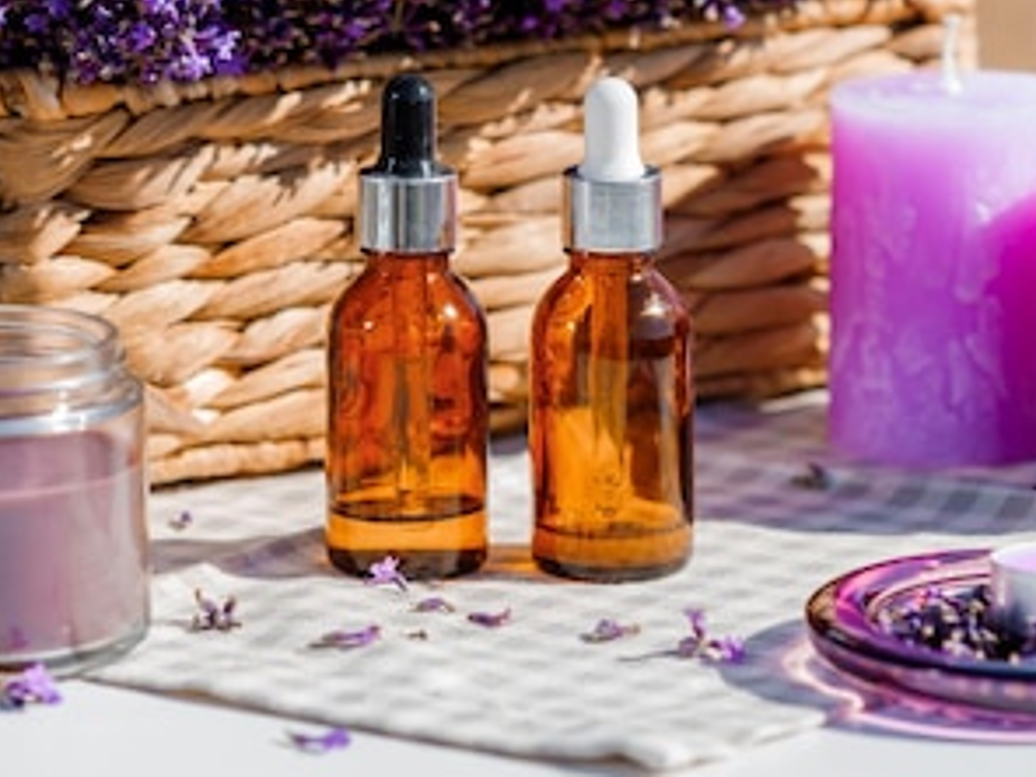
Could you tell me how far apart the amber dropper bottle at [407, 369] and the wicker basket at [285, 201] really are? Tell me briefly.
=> ~0.079 metres
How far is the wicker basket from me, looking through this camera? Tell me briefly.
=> Close to 1.211 metres.
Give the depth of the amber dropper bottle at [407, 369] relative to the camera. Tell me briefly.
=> Looks like 1.146 metres.
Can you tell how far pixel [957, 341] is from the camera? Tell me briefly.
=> Close to 1.236 metres.
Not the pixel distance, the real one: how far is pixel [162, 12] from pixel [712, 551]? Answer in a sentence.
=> They're about 0.163 metres apart.
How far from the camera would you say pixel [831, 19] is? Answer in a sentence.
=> It's 1.291 metres away.
